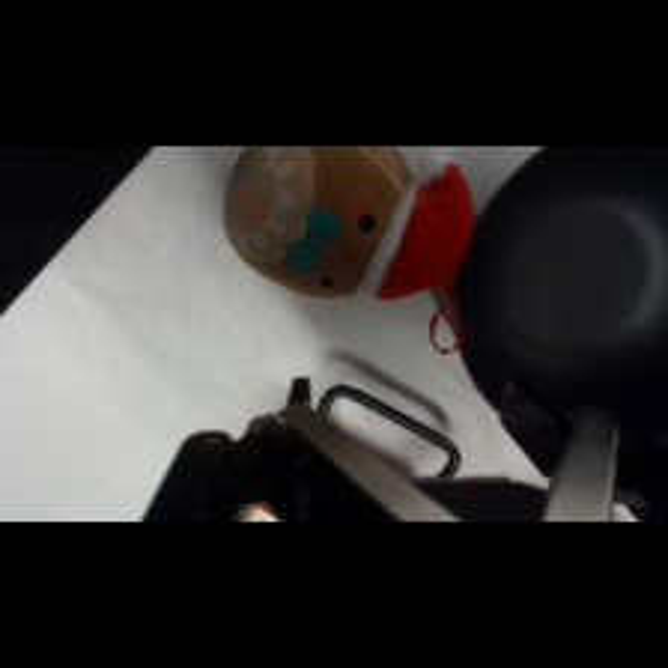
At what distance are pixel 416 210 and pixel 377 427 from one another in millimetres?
178

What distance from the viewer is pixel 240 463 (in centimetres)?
10.2

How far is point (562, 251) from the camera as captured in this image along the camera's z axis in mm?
232

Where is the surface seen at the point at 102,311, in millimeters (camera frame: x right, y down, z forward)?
(-182, -21, 283)

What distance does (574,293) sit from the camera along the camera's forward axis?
23.8 centimetres

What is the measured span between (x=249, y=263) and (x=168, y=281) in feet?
0.35

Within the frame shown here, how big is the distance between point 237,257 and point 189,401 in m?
0.13

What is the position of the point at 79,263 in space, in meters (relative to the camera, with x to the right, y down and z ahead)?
(-0.195, -0.057, 0.274)

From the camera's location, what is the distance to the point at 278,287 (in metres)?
0.26

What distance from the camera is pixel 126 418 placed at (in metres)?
0.31

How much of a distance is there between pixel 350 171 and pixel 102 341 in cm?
24.6

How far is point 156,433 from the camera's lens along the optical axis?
1.014 feet

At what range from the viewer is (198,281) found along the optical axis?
26.9cm

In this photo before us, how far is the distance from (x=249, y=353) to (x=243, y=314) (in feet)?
0.10

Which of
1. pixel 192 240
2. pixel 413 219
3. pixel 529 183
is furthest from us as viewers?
pixel 192 240

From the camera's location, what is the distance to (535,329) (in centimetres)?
24.6

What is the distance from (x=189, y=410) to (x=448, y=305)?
0.746ft

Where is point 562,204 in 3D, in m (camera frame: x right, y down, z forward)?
(0.141, -0.084, 0.224)

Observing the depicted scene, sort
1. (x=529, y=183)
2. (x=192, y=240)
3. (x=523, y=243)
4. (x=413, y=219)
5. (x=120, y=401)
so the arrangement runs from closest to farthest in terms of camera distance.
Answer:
1. (x=413, y=219)
2. (x=529, y=183)
3. (x=523, y=243)
4. (x=192, y=240)
5. (x=120, y=401)

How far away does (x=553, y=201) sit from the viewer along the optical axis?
0.22 metres

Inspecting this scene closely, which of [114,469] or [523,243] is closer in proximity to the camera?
[523,243]

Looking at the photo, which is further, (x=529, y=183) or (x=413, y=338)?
(x=413, y=338)

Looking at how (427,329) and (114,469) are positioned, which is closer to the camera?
(427,329)
